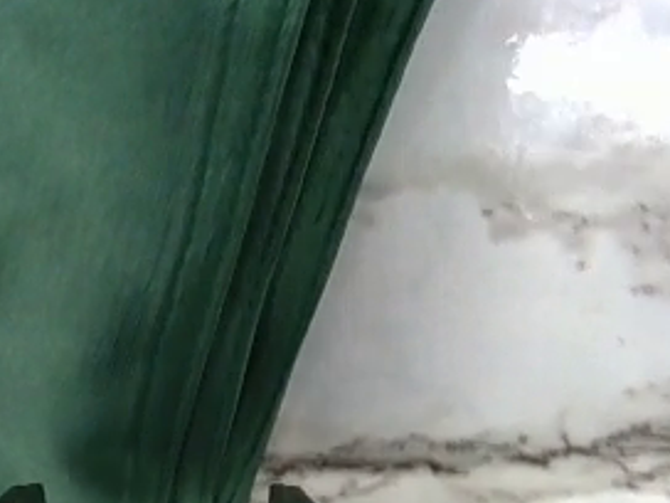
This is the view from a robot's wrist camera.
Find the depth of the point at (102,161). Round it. ~12 centimetres.
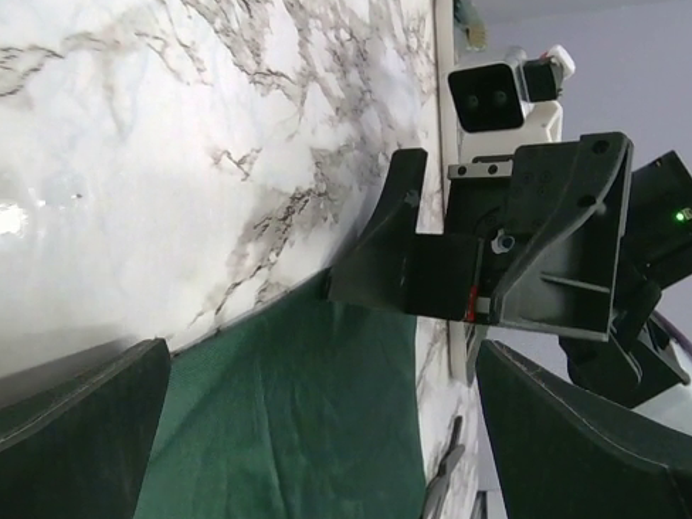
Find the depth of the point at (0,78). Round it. ~12 centimetres.
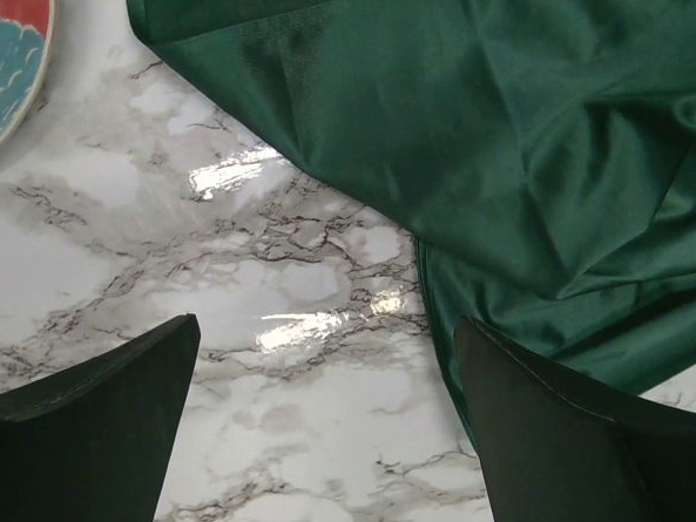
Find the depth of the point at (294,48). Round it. ~23 centimetres.
